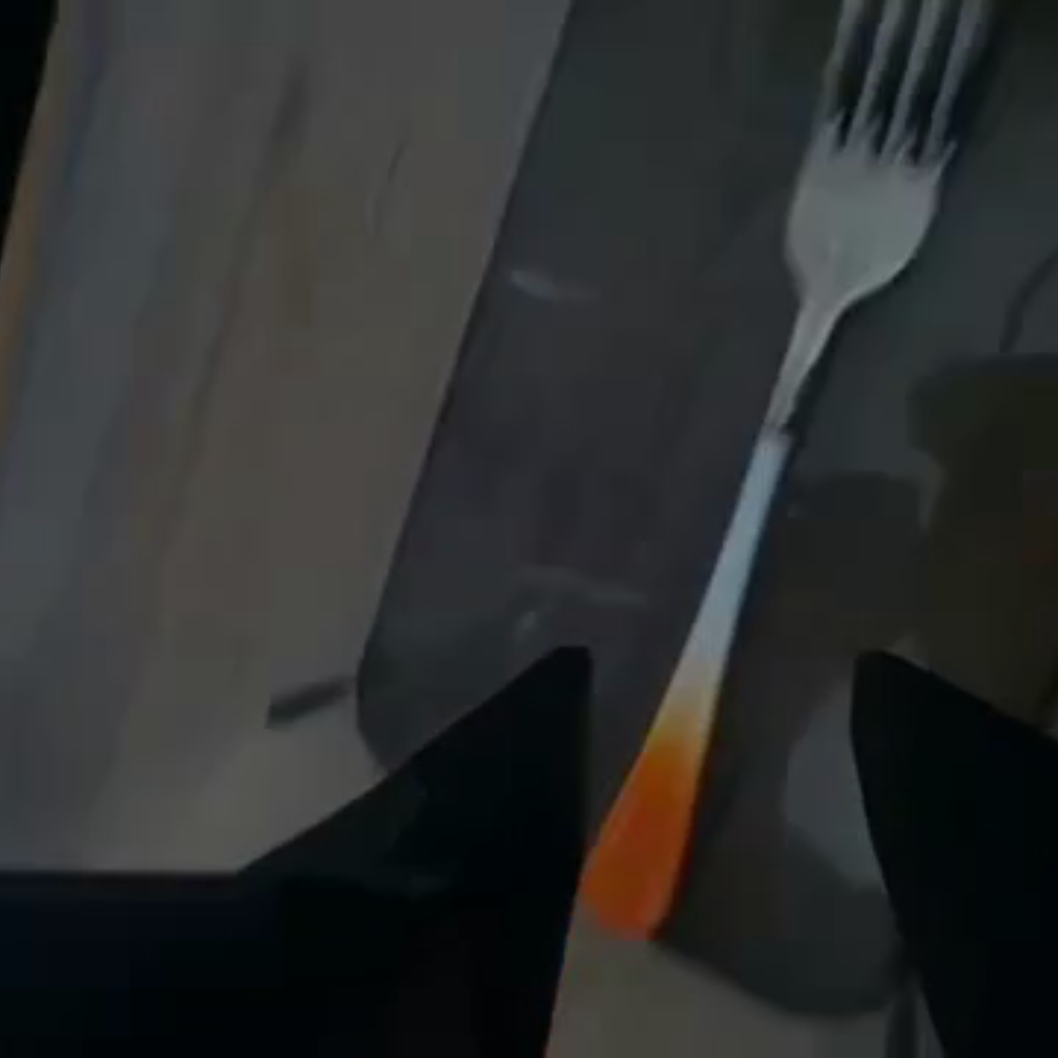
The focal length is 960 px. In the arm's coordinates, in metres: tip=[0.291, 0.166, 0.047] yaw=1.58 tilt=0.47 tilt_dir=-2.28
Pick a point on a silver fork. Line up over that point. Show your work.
Silver fork: at (903, 54)
Where the gripper would land: (833, 636)
Gap right in the image ≈ 0.012 m
Gap up in the image ≈ 0.092 m
Image right, in the arm's axes = (cos(yaw), sin(yaw)) = (cos(1.58), sin(1.58)) = (-0.009, 1.000)
Image up, in the arm's axes = (-sin(yaw), cos(yaw)) = (-1.000, -0.009)
Move = gap right × image right + gap up × image up = 0.012 × (-0.009, 1.000) + 0.092 × (-1.000, -0.009) = (-0.092, 0.011) m
New position = tip + move = (0.291, 0.166) + (-0.092, 0.011) = (0.199, 0.177) m
Distance to move = √((-0.092)² + 0.011²) = 0.093 m
Lined up before the move (within 0.02 m)? 0.093 ≥ 0.02, so no
